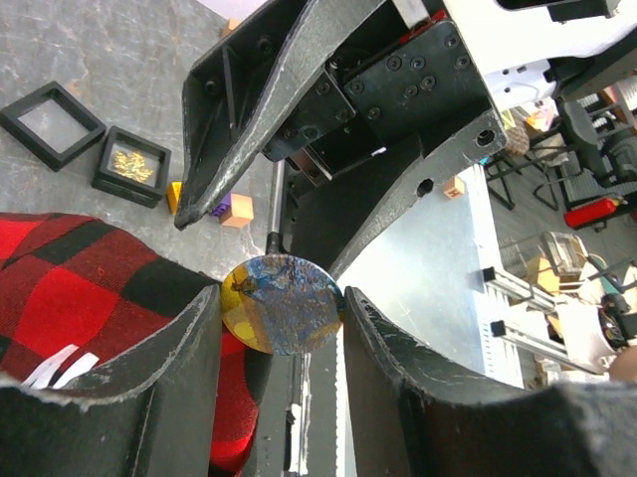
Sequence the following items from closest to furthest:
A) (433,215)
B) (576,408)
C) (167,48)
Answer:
(576,408) → (167,48) → (433,215)

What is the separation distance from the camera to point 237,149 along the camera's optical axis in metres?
0.141

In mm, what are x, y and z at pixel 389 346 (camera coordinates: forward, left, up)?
(90, -15, -22)

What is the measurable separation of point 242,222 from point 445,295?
42.7cm

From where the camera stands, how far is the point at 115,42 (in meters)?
0.511

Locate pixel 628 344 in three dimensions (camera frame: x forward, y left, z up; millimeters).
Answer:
(979, -676, -232)

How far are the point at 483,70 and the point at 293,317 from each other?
301 millimetres

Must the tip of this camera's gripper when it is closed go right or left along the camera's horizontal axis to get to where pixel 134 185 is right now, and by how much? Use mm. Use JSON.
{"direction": "left", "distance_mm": 177}

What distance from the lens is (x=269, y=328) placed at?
141 mm

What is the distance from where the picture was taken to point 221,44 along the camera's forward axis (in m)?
0.172

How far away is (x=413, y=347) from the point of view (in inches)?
3.61

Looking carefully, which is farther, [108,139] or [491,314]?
[491,314]

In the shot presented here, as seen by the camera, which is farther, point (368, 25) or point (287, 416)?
point (287, 416)

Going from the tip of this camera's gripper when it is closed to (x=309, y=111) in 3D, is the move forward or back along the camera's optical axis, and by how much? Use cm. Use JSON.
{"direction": "forward", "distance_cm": 4.7}

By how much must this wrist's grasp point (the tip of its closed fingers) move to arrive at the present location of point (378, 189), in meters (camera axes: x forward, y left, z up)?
(0.041, -0.038, 0.040)

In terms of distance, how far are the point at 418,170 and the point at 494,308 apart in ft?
2.512

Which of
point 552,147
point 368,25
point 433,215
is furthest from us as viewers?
point 552,147

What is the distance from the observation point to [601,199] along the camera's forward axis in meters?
3.785

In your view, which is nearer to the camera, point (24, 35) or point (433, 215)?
point (24, 35)

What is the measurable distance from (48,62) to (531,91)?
1.664ft

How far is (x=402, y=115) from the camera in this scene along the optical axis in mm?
197

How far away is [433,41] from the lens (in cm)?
17.4

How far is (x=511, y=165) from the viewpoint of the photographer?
3.379 meters

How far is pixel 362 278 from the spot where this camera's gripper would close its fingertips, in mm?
508

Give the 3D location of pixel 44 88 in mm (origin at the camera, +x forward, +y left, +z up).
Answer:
(410, 275, 150)

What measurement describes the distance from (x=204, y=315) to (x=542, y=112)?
3.748 m

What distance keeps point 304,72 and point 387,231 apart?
1.967ft
